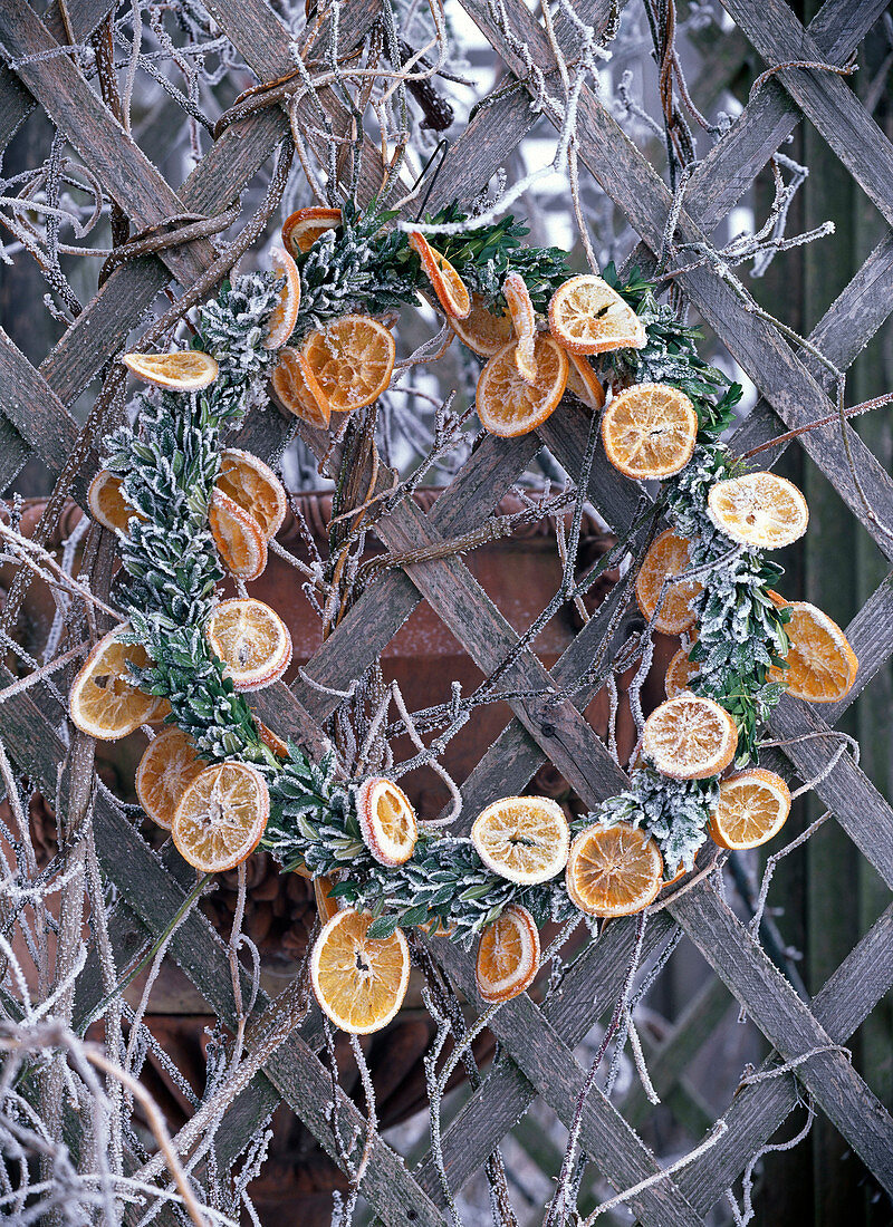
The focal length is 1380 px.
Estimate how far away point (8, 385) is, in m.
0.86
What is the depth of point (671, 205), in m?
0.89
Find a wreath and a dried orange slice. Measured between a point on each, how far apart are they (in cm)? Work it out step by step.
Wreath: pixel (248, 646), depth ≈ 82.7 cm
Dried orange slice: pixel (358, 973), depth ≈ 81.1 cm
Difference in the image plane ≈ 20.4 cm
Depth difference = 82.7 - 81.1 = 1.6 cm
Total distance = √(difference in the image plane² + depth difference²) = √(20.4² + 1.6²) = 20.5 cm
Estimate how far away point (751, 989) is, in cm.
93.6
